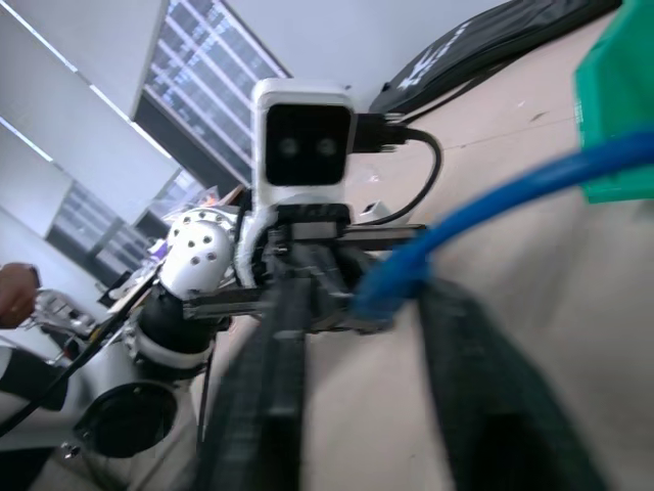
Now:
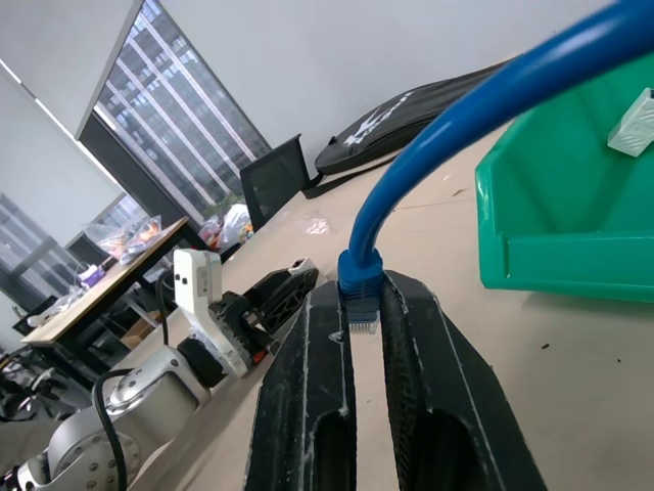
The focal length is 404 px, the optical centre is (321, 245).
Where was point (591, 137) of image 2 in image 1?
out of view
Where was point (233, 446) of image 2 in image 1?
[328, 381]
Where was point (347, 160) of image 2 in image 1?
[405, 103]
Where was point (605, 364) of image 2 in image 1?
out of view
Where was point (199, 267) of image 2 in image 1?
moved
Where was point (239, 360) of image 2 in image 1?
hidden
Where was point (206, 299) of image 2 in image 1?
moved
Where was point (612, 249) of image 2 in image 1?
out of view
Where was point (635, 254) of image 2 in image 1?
out of view
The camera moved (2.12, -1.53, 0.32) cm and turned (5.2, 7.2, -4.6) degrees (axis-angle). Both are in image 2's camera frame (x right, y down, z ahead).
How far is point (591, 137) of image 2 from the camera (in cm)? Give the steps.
In image 1: out of view, so can't triangulate
Depth by eye ≈ 23.8 cm
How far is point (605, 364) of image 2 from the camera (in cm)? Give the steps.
In image 1: out of view, so can't triangulate
Depth by eye ≈ 15.5 cm
